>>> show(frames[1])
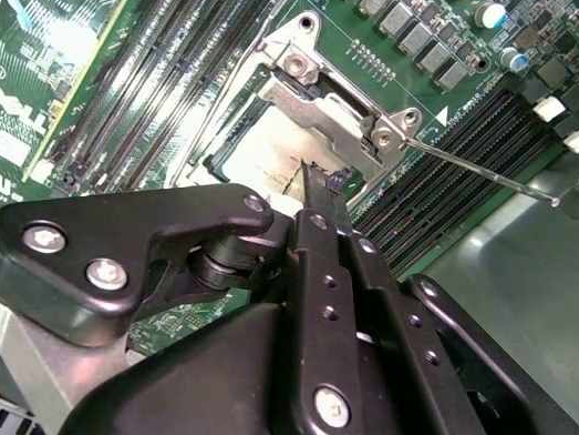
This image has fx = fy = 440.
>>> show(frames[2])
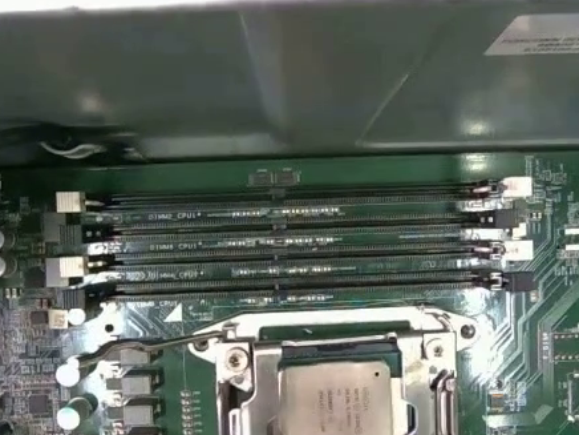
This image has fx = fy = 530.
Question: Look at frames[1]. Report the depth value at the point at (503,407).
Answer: It's roughly 9.3 cm from the lens.

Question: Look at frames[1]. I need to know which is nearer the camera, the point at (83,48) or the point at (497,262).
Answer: The point at (83,48) sits closer.

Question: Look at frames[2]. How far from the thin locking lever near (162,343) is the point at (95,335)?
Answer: That's roughly 2.4 cm.

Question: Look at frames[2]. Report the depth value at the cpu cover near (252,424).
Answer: Its depth is about 16.8 cm.

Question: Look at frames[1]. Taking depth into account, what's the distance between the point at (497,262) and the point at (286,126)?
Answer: Close to 11.0 cm.

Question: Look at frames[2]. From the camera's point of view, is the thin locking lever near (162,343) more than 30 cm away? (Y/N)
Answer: N

